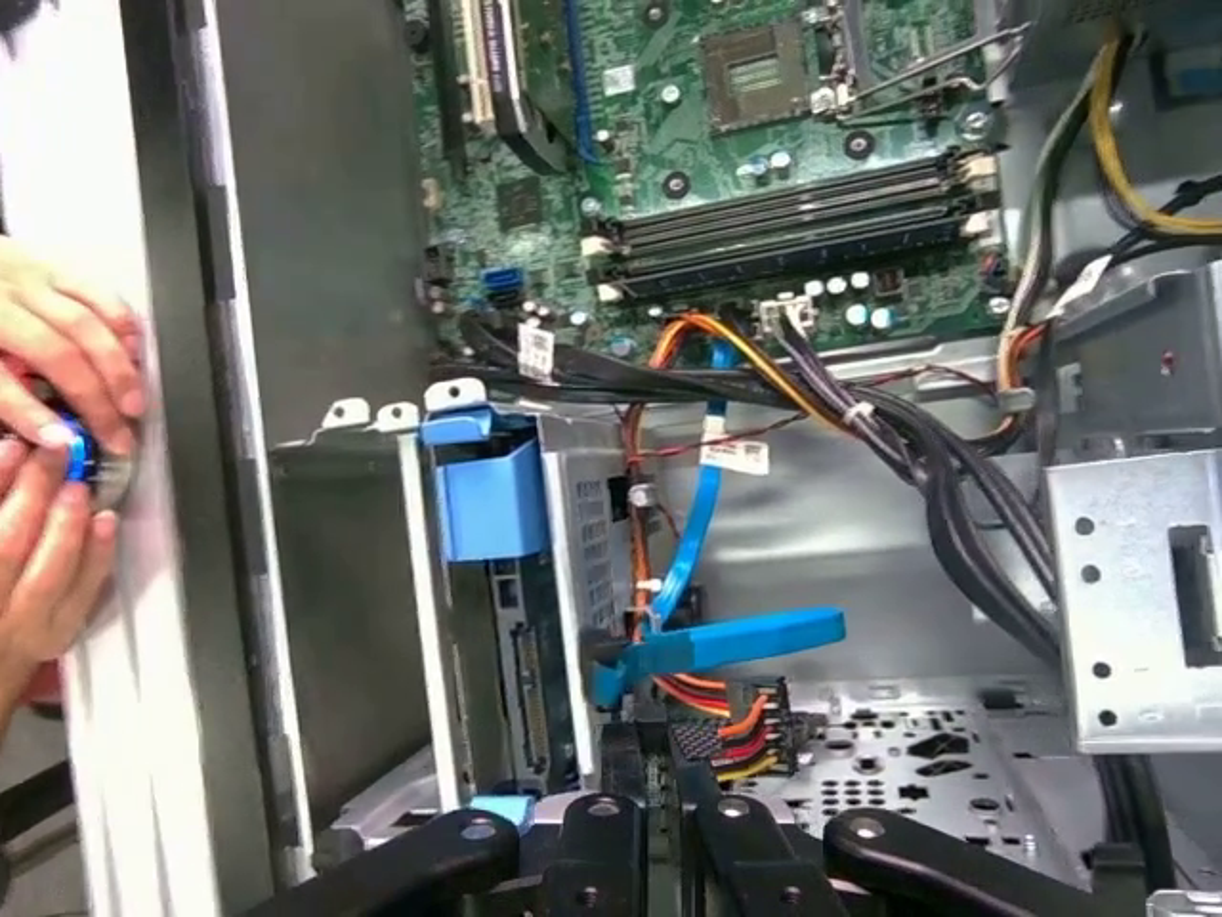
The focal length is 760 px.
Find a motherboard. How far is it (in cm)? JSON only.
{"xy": [642, 161], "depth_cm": 32.9}
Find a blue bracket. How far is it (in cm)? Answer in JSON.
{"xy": [718, 644], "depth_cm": 18.4}
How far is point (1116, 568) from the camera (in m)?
0.155
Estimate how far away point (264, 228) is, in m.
0.225
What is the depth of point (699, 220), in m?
0.316
